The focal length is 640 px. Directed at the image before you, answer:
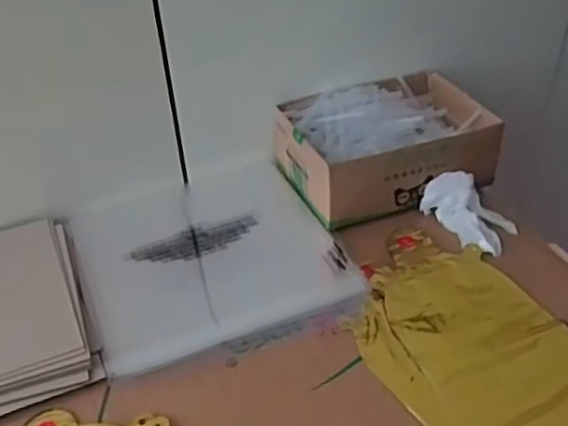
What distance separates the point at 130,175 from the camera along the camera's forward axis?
0.74 meters

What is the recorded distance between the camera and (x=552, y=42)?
0.77 meters

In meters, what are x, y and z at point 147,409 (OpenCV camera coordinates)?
(-0.095, 0.137, 0.449)

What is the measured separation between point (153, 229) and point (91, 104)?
0.16 meters

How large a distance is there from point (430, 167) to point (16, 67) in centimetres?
46.1

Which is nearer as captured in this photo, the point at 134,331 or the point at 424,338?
the point at 424,338

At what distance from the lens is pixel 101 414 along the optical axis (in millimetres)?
450

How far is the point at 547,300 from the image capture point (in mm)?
518

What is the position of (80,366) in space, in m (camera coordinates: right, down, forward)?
(-0.148, 0.112, 0.469)

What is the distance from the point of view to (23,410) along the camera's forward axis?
0.46m

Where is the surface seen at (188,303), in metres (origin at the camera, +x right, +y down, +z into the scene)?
(-0.107, 0.101, 0.719)

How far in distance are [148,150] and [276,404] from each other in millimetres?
398

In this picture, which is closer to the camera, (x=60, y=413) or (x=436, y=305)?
(x=60, y=413)

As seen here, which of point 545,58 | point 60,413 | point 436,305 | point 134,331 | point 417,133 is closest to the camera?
point 60,413

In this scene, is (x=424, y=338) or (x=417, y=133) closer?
(x=424, y=338)

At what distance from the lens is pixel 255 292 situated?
72.5 cm

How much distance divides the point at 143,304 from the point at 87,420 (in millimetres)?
267

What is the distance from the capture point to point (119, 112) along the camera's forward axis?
75.3 cm

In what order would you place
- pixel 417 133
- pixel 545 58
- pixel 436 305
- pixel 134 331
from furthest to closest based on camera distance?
pixel 545 58
pixel 134 331
pixel 417 133
pixel 436 305

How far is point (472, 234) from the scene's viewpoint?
559 mm

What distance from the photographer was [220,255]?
2.384 feet

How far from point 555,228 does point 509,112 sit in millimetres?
622

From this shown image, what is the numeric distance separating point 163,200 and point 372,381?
0.37 m
